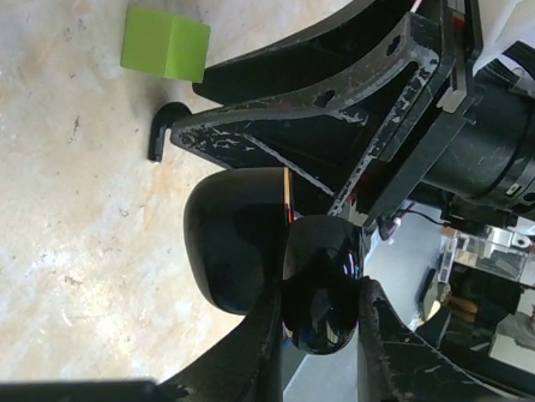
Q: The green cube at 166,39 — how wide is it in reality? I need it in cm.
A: 3.4 centimeters
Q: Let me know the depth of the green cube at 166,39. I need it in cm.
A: 21.0 centimeters
